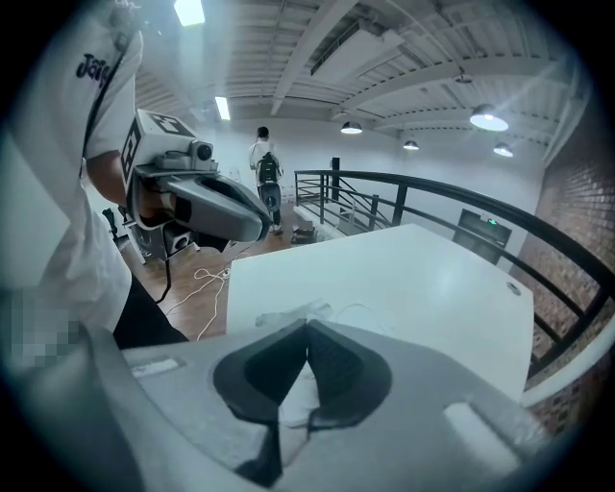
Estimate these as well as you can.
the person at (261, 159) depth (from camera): 185.5 cm
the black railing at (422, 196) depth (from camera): 460.9 cm
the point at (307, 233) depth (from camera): 196.3 cm
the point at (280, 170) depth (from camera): 208.0 cm
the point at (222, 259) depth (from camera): 177.1 cm
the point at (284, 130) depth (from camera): 357.5 cm
